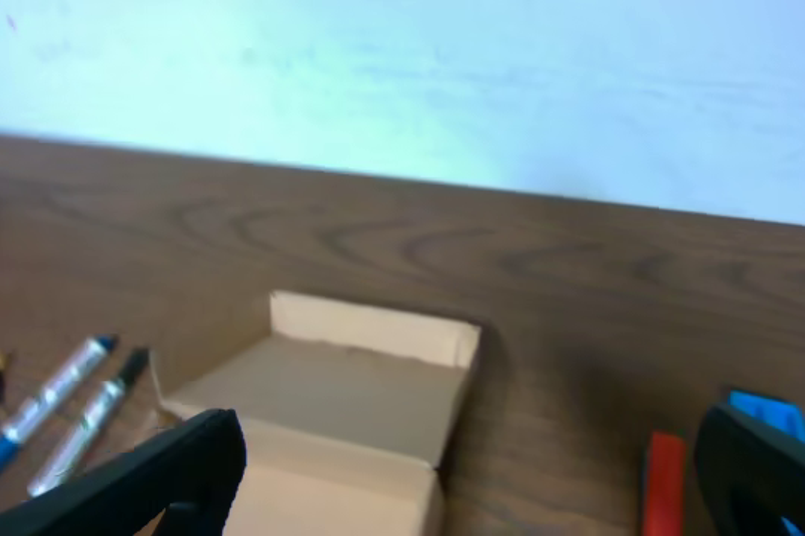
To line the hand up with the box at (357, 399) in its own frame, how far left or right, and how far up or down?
Move 8.0 centimeters left and 16.6 centimeters down.
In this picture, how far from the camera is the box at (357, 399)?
Somewhere near 35.5 centimeters.
